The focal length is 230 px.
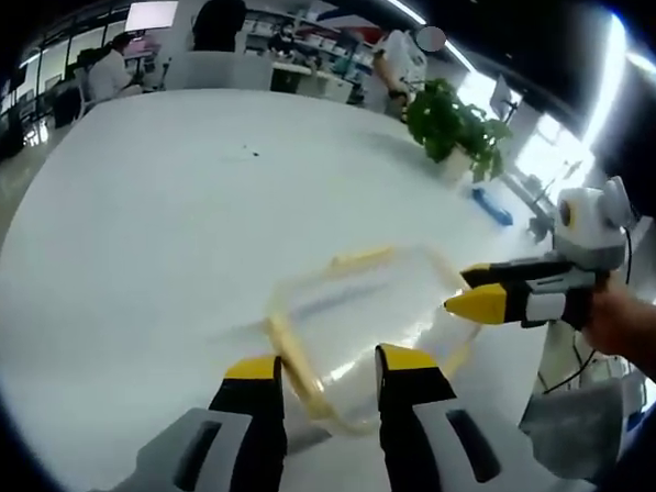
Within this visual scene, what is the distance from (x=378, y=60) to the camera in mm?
1098

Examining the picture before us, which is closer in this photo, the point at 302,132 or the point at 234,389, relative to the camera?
the point at 234,389

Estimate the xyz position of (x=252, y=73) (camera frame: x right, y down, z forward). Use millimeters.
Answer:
(-314, -708, 725)

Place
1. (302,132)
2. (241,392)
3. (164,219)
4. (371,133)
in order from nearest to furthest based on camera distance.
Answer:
(241,392), (164,219), (302,132), (371,133)

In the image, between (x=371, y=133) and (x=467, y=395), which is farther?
(x=371, y=133)

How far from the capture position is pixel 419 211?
16.71 inches

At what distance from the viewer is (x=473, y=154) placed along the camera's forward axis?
0.56 m

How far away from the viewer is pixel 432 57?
3831 millimetres

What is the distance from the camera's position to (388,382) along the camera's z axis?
0.08m

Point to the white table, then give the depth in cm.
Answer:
(170,201), 24.0 cm

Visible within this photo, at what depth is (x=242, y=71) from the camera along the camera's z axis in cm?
69.8

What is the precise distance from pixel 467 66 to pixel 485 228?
560.3cm

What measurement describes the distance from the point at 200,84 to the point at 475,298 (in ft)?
3.33

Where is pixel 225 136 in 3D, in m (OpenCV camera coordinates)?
(-0.204, -0.216, 0.395)

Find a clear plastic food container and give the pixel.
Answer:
(368, 316)

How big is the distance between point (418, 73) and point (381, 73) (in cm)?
27.1

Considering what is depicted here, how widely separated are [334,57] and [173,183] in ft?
17.19

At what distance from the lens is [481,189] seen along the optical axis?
0.69m

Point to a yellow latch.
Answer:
(292, 360)

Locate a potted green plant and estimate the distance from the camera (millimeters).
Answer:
(449,124), 524 millimeters

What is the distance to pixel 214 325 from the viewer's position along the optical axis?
0.555ft
